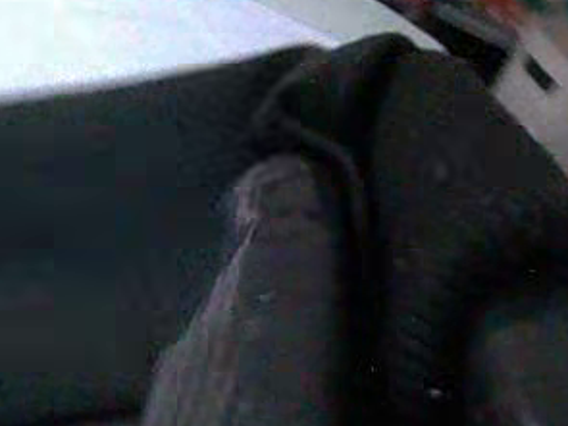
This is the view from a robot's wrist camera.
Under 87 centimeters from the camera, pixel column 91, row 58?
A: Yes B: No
A
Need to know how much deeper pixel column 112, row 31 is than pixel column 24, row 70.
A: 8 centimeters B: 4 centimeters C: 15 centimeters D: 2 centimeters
A
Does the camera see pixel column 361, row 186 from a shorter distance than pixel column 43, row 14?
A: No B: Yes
B
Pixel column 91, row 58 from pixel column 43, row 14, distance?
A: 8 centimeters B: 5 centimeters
B
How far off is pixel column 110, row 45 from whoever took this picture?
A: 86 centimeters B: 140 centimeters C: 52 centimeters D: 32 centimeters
C
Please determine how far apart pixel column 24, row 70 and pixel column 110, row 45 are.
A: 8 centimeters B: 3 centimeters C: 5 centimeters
A
